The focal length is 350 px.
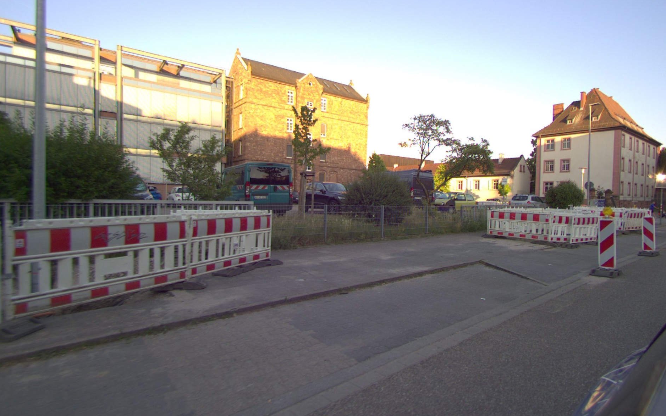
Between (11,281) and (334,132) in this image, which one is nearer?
(11,281)

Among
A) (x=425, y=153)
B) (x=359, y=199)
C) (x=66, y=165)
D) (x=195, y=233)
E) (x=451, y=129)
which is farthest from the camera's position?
(x=425, y=153)

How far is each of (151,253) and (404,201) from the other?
30.4 ft

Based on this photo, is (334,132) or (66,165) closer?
(66,165)

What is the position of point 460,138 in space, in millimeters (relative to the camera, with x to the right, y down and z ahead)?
(6658, -3473, 18425)

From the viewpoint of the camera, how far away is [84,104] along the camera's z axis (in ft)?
26.4

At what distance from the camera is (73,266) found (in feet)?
21.1

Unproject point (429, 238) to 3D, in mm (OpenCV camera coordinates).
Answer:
(3423, 1044, 12549)

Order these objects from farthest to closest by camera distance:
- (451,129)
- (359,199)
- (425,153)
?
1. (425,153)
2. (451,129)
3. (359,199)

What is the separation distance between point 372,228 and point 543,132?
55.8 meters

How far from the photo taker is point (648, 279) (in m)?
6.98

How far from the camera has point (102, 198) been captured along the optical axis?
326 inches

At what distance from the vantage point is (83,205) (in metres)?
7.64

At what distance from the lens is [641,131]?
2107 inches

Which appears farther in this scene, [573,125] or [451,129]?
[573,125]

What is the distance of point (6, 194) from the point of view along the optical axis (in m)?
6.90

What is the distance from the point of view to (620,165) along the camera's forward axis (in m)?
49.1

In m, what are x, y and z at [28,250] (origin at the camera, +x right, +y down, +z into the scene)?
(-3.16, 0.42, 3.64)

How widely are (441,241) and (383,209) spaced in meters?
2.83

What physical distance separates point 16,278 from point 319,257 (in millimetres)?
5489

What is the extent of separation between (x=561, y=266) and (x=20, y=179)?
11.6 metres

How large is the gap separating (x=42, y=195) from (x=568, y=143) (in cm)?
6590

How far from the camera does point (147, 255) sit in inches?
248
